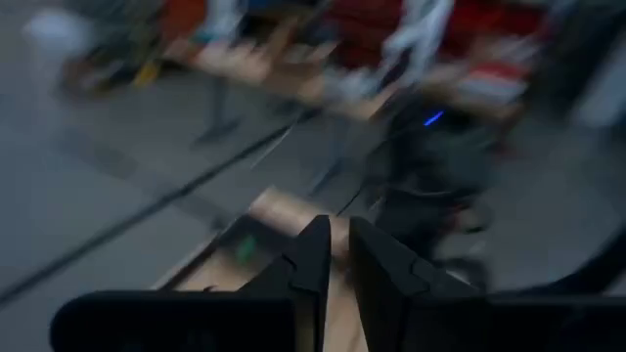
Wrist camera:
Tell me if point x=569, y=247 is nearer to the camera than 1 m. (yes/no)
No.
Tell me if point x=23, y=169 is nearer to the camera than 1 m. (yes/no)
No.
Tell me if point x=32, y=184 is nearer to the camera than 1.2 m. (yes/no)
No.
Tell me if point x=563, y=174 is nearer to the camera than 5 m. (yes/no)
Yes.
Tell me if point x=175, y=200 is nearer to the camera than 0.85 m. (yes/no)
No.
Tell me if point x=268, y=272 is nearer to the camera than 0.03 m. (yes/no)
No.
